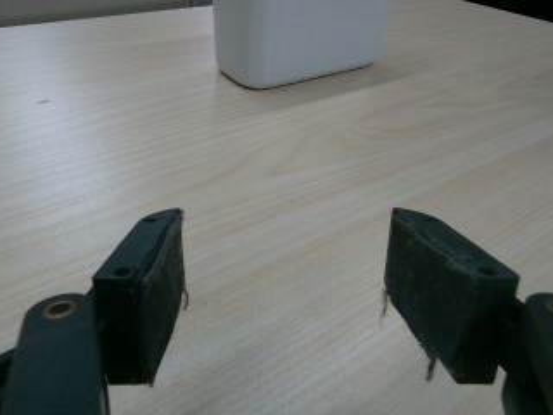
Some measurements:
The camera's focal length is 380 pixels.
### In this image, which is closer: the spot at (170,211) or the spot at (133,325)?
The spot at (133,325).

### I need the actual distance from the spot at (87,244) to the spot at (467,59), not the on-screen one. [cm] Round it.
39 cm.

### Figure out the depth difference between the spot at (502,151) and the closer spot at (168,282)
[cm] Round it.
17 cm.

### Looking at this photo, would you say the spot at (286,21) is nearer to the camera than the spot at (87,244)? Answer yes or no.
No.

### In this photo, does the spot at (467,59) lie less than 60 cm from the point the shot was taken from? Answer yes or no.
Yes.

